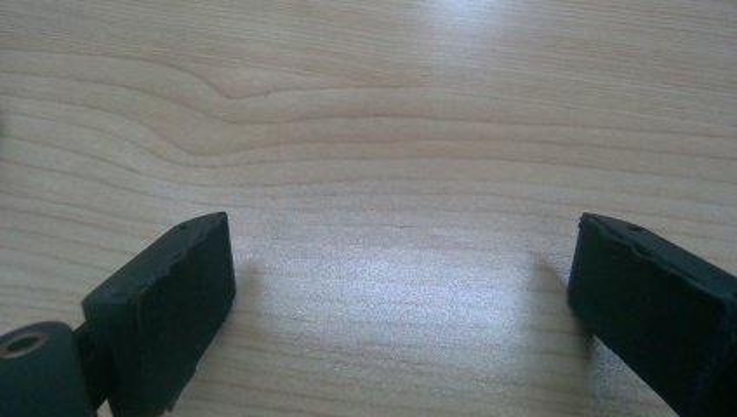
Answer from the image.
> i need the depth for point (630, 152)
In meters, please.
0.125 m
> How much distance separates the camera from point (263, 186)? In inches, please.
4.6 in
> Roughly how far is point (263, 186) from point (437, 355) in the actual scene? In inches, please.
2.8 in
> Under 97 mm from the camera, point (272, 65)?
No
